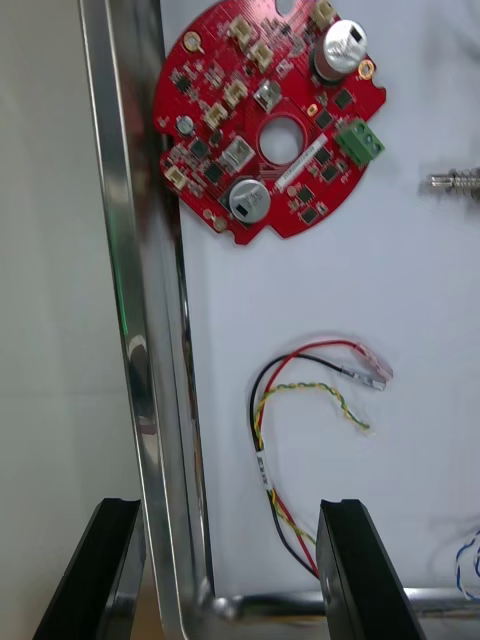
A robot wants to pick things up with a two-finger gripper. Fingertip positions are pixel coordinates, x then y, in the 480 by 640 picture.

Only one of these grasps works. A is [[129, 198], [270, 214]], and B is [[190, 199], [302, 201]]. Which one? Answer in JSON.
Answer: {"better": "B", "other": "blocked"}

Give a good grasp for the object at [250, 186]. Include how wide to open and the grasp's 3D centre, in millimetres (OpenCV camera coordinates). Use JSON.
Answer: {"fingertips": [[231, 242], [263, 153]], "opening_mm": 38, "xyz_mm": [6, -50, 163]}

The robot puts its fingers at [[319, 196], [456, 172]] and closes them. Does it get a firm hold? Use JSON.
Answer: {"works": false, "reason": "misses"}

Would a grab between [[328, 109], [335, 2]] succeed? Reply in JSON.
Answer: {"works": true}

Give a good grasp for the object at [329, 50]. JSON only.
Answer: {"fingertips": [[302, 12], [363, 101]]}

